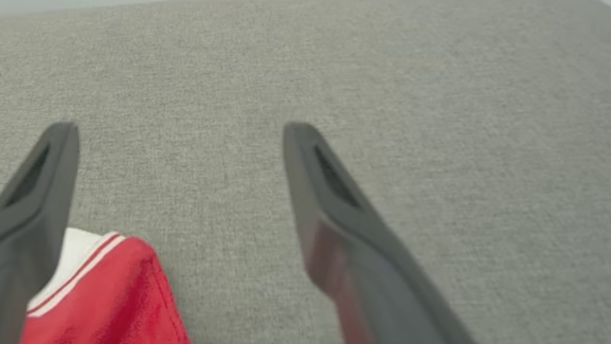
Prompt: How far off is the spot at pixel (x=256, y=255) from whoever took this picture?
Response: Somewhere near 23.7 cm.

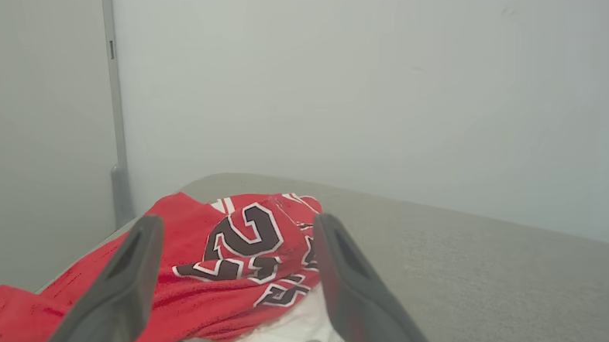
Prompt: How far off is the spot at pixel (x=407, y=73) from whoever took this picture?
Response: Somewhere near 65.6 cm.

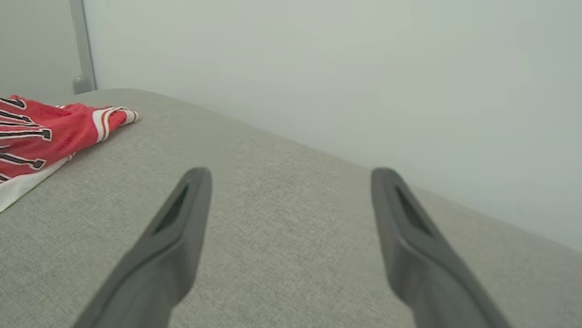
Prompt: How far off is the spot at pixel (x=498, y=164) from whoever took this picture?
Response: Somewhere near 54.4 cm.

